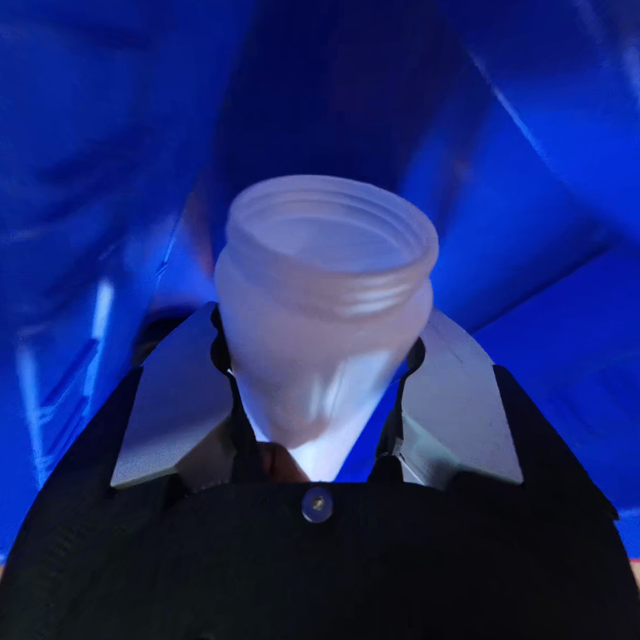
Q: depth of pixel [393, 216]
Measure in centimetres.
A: Looks like 8.6 centimetres.
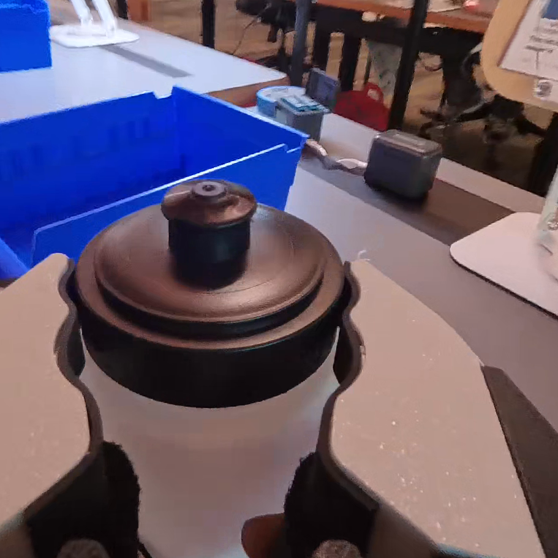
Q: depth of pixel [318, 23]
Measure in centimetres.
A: Looks like 226.6 centimetres.
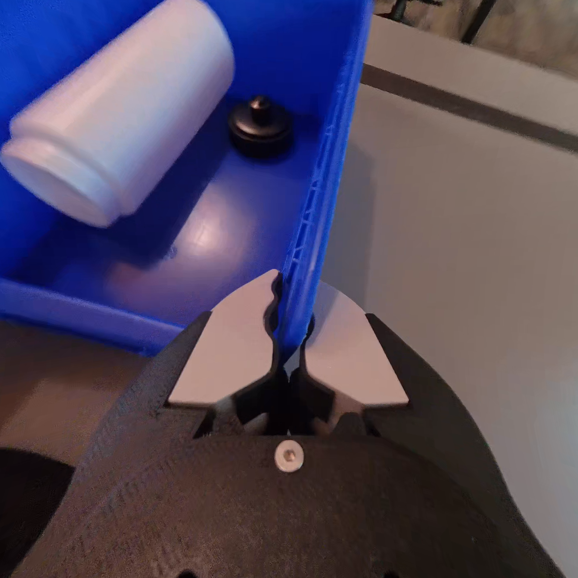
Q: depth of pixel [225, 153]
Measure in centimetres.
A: Looks like 23.7 centimetres.
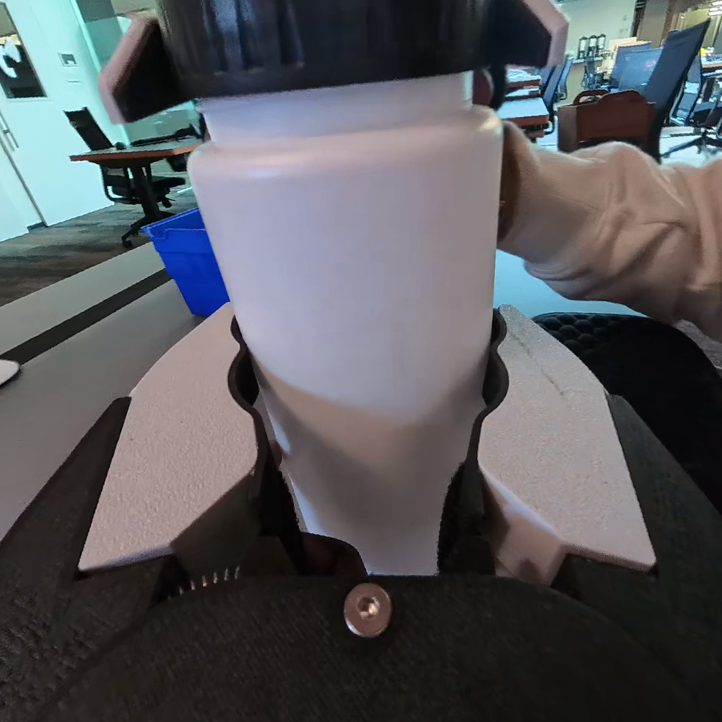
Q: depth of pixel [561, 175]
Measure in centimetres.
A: Looks like 22.5 centimetres.
